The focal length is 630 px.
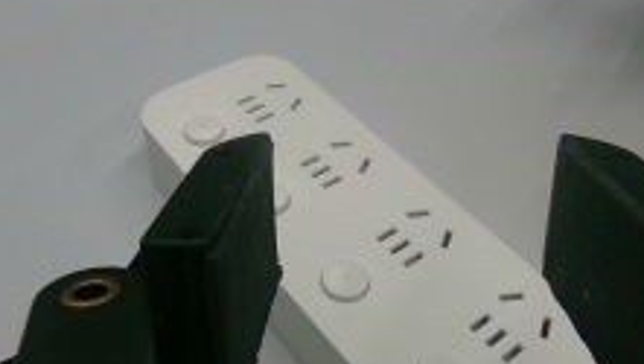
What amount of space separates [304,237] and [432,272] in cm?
4.2

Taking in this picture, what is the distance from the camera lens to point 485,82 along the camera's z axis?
31.0 centimetres

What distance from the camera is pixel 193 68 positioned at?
1.042 ft

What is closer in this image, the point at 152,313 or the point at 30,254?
the point at 152,313

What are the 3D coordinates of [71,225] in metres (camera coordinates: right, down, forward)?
(-0.095, 0.017, 0.248)

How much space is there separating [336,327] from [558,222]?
0.291 feet

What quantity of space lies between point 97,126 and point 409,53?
15.5 centimetres

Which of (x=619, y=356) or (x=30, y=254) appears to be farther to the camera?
(x=30, y=254)

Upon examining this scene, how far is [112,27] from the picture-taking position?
0.341m

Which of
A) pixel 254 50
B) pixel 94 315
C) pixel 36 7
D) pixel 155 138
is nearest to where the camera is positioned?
pixel 94 315

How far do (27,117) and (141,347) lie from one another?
10.04 inches

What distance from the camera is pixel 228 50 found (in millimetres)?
328

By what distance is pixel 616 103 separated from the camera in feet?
0.984

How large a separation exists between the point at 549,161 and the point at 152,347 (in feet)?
0.778

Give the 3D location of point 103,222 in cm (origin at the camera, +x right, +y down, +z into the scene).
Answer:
(-8.3, 1.6, 24.8)

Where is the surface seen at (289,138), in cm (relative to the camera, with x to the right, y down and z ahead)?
(-1.1, -1.6, 23.5)

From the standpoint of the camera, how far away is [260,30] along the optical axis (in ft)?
1.119

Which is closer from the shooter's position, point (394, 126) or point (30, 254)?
point (30, 254)

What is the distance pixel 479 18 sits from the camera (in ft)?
1.151

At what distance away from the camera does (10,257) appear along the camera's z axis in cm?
23.7

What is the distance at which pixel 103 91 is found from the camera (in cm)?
30.4

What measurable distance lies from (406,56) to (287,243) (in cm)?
15.9

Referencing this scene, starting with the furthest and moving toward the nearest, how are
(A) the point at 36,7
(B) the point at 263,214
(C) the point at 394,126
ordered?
(A) the point at 36,7 → (C) the point at 394,126 → (B) the point at 263,214
